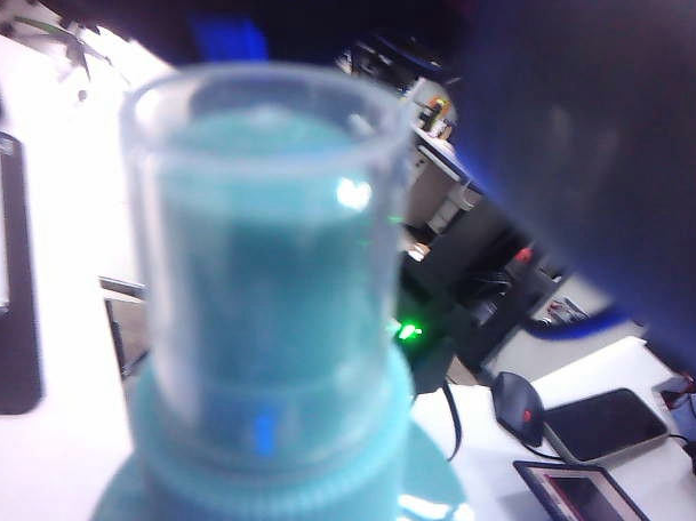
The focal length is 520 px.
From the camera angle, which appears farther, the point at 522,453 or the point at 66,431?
the point at 522,453

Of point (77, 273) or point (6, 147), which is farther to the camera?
point (6, 147)

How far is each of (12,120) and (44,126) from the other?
3.1 centimetres

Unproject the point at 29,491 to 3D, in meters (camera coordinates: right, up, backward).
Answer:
(-0.150, -0.109, -0.245)

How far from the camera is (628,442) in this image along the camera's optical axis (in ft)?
2.37

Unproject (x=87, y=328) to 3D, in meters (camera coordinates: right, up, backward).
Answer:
(-0.173, -0.045, -0.347)

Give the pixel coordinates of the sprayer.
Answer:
[319, 494]

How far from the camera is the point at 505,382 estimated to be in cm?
66.9

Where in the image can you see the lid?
[269,231]

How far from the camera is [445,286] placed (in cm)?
37.6

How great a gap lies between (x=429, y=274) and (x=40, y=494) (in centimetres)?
26.7

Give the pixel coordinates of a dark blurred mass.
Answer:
(593, 163)

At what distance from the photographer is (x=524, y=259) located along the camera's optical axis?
0.37 m

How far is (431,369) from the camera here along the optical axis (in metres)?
0.38

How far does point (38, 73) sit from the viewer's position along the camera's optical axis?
0.62 m

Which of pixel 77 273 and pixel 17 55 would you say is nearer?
pixel 77 273

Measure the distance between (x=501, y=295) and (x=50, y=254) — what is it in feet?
1.09

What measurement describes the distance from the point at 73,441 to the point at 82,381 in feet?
0.14

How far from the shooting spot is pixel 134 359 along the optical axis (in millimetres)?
349

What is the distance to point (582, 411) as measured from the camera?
0.72 metres
